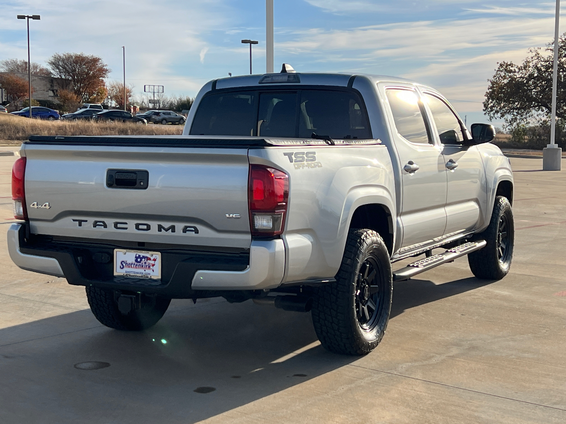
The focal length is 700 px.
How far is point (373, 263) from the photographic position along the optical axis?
520 cm

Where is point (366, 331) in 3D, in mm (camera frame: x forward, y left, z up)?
(5121, -611, -875)

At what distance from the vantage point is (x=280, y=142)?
4273 millimetres

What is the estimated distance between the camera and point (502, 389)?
4.37m

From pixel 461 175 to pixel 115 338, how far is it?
11.7 feet

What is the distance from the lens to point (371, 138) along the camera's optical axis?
5645mm

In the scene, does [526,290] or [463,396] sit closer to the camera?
[463,396]

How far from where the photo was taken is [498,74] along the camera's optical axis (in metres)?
48.9

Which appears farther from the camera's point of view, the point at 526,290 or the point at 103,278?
the point at 526,290

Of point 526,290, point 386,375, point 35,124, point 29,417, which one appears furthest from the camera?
point 35,124

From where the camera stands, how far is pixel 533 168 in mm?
30250

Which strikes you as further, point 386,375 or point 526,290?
point 526,290

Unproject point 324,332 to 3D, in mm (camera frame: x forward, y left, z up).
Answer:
(4887, -291, -843)

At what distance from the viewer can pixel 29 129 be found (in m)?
45.4

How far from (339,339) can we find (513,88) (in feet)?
153

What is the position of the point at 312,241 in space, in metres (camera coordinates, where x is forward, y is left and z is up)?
(4.48, -0.19, -0.19)

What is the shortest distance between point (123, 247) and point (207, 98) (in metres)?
2.39

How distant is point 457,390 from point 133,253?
2232 millimetres

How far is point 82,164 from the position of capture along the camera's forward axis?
463cm

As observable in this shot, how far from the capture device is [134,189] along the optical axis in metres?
4.45

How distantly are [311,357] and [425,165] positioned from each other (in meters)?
2.06

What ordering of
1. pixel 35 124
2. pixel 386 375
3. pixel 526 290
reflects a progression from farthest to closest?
pixel 35 124
pixel 526 290
pixel 386 375

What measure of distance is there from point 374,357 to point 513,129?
47.9 m
